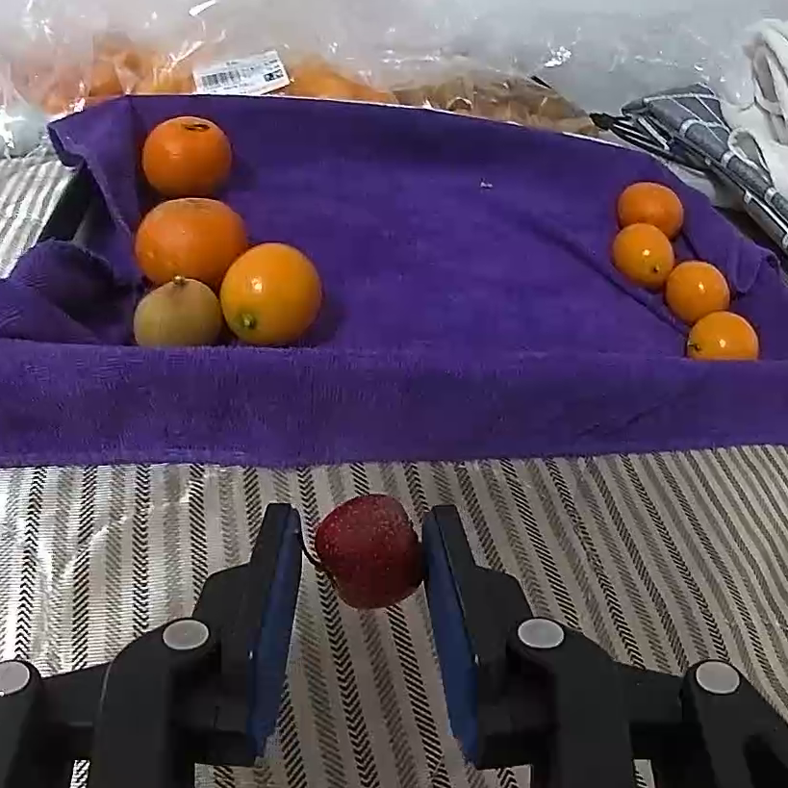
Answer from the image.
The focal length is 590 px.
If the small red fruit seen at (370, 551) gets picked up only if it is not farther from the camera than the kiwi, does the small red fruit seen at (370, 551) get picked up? yes
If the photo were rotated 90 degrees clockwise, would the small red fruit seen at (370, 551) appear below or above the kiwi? below
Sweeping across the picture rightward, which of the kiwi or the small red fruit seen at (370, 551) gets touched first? the kiwi
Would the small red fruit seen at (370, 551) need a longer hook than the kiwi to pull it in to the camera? no
